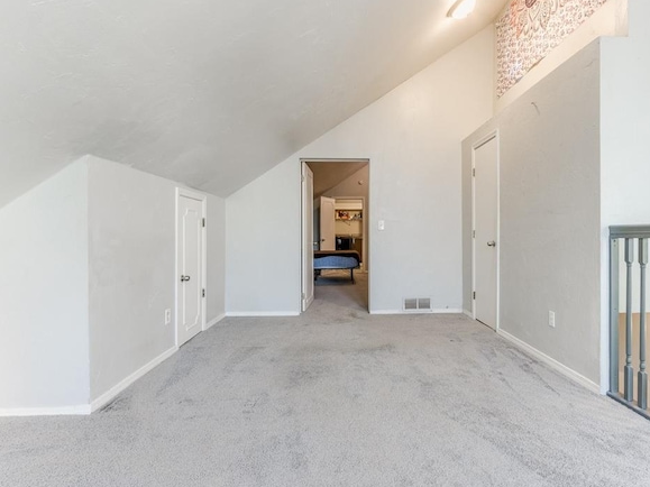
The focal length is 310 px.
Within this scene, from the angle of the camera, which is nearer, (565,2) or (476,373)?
(476,373)

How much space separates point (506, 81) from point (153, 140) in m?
3.68

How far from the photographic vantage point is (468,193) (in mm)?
3614

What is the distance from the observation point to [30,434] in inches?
59.6

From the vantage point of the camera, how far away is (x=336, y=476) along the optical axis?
122 centimetres

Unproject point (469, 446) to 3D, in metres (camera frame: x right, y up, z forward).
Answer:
(0.65, -0.90, 1.39)

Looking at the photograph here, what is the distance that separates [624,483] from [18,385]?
2.85m

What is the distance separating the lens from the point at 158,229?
2.40 meters

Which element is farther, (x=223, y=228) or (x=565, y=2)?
(x=223, y=228)

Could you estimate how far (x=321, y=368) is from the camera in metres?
2.25

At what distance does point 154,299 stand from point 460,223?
3362mm

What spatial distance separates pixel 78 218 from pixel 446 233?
356 centimetres

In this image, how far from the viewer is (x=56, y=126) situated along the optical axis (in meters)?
1.38

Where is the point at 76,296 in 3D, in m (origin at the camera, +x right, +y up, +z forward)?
(-1.35, -0.29, 1.69)

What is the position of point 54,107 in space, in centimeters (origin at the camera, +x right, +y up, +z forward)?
(-113, 57, 128)

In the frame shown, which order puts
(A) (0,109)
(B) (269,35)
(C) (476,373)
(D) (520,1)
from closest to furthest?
(A) (0,109), (B) (269,35), (C) (476,373), (D) (520,1)

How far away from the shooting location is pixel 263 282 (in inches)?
150

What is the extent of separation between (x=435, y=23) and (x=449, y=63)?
3.51 feet

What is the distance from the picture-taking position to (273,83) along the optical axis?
212 cm

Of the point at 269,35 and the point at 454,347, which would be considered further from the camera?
the point at 454,347

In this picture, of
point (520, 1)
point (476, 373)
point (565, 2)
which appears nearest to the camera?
point (476, 373)

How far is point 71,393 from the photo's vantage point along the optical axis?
1706 mm

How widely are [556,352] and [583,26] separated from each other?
2.45m
